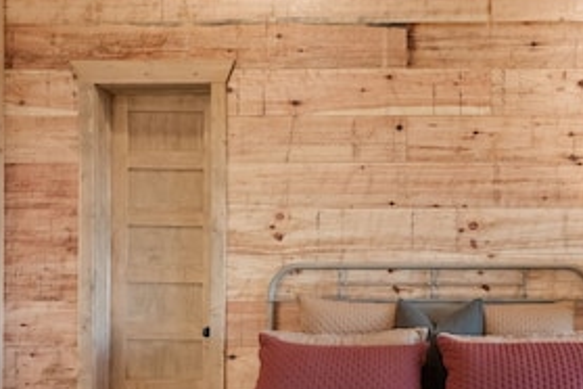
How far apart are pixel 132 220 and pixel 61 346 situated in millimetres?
809

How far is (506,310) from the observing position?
297cm

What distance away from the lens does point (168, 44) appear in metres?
3.95

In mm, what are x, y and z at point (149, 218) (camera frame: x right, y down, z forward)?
(-798, 164, 4048)

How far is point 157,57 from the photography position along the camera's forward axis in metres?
3.96

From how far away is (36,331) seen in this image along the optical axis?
3.93 m

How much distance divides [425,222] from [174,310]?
5.22 ft

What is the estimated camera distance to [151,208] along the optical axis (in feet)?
13.3

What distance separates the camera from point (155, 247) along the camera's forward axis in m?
4.03

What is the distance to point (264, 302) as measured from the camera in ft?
11.9

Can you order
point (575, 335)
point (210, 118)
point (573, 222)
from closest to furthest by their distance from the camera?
point (575, 335) < point (573, 222) < point (210, 118)

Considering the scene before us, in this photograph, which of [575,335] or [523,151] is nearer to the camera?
[575,335]

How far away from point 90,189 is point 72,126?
0.37m

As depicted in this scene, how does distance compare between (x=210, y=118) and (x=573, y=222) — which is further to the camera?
(x=210, y=118)

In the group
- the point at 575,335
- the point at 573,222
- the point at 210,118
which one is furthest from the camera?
the point at 210,118

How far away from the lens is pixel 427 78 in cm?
357

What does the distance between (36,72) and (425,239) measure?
238 centimetres

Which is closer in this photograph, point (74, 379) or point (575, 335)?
point (575, 335)

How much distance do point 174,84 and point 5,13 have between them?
3.36 ft

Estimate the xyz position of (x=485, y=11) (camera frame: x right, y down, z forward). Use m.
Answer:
(1.09, -1.02, 3.54)

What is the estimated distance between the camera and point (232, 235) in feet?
12.1

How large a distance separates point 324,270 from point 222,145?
35.3 inches

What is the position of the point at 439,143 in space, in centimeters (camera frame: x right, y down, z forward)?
(83, -29, 350)
